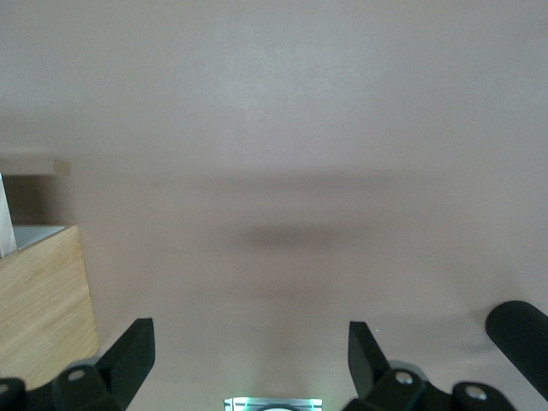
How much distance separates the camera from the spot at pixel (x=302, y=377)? The depth is 647 millimeters.
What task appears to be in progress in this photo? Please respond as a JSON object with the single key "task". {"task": "unclear; no object is visibly being held or manipulated"}
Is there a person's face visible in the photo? No, there is no person's face visible in the photo.
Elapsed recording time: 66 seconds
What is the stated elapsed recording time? The stated elapsed recording time is 66 seconds.
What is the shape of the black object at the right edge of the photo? It is cylindrical with a rounded end.
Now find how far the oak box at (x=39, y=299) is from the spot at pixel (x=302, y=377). Estimated: 476 millimeters.
